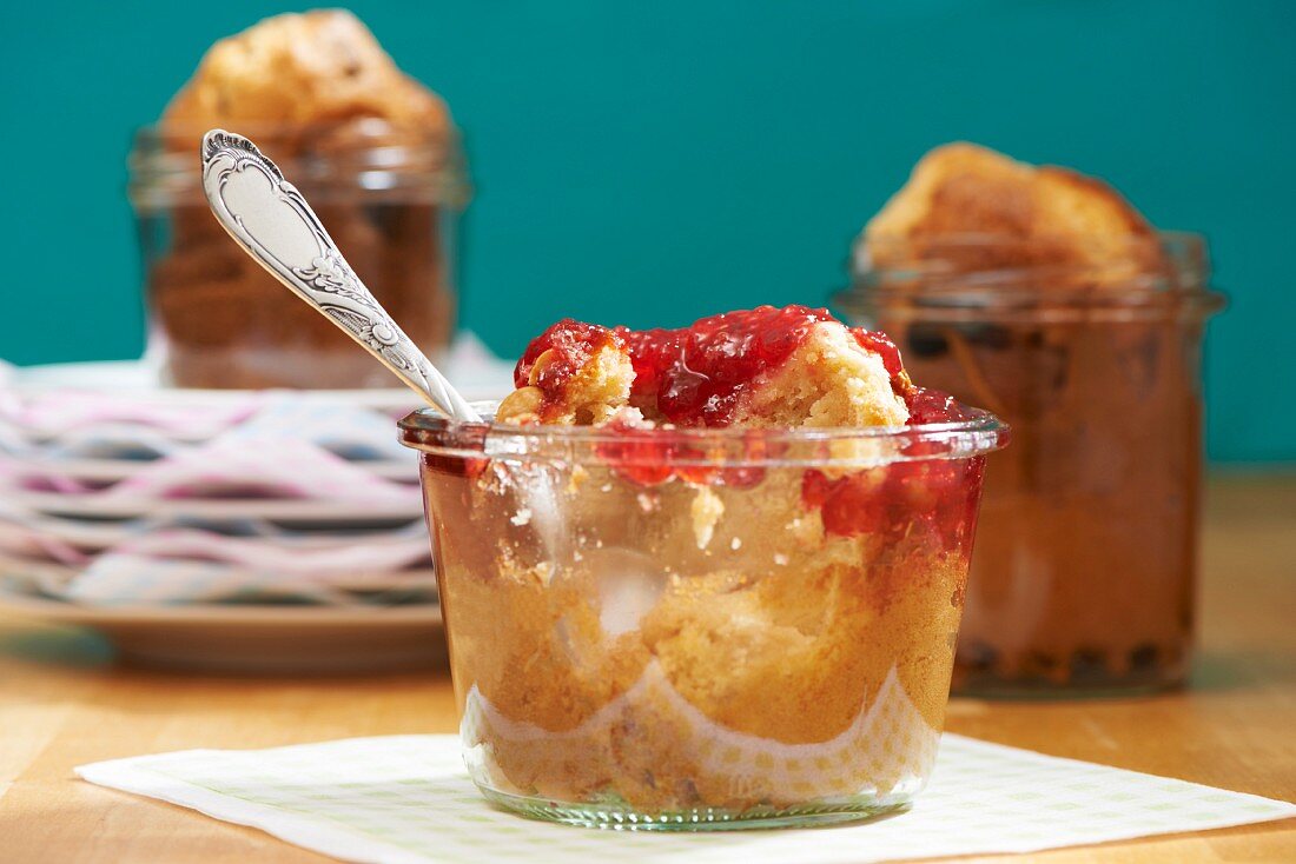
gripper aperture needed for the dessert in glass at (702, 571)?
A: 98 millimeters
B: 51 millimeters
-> A: 98 millimeters
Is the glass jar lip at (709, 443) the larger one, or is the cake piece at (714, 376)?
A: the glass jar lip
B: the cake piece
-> A: the glass jar lip
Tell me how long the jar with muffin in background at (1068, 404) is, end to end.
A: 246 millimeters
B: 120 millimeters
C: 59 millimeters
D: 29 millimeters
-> B: 120 millimeters
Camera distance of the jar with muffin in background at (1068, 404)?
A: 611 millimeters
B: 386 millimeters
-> A: 611 millimeters
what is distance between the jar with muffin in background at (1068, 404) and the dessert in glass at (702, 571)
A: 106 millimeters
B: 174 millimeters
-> B: 174 millimeters
